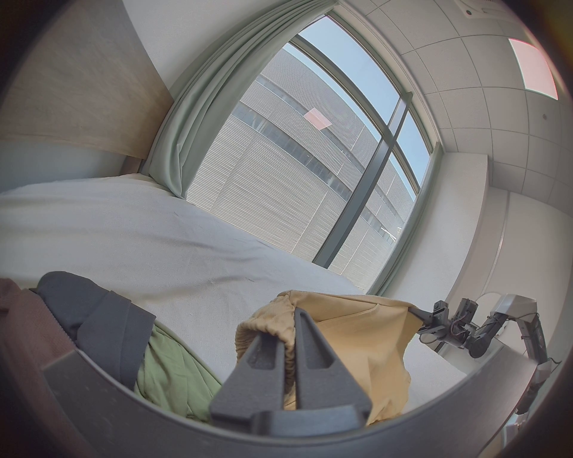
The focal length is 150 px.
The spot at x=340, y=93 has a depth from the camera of 112.4 cm.
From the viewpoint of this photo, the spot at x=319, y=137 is 118.2 cm away.
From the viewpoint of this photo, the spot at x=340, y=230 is 143.8 cm away.
